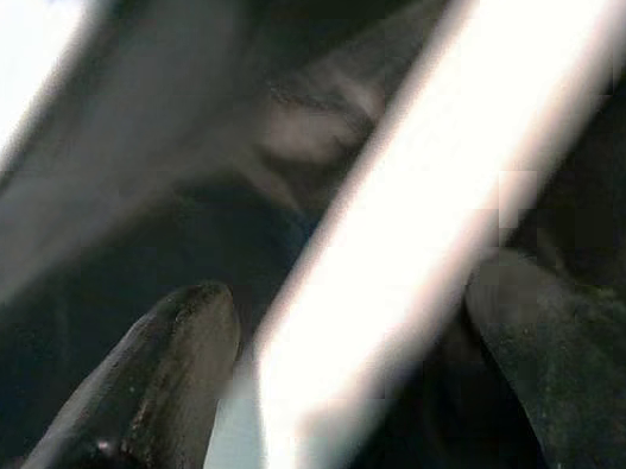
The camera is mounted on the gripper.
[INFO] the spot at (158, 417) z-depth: 6.5 cm.
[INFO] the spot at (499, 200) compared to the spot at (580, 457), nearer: The spot at (580, 457).
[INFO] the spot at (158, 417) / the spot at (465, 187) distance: 7.6 cm.
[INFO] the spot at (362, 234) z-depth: 11.1 cm.
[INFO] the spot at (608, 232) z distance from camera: 10.1 cm.
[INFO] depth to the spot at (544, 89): 10.2 cm.
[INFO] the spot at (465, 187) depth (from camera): 10.5 cm.
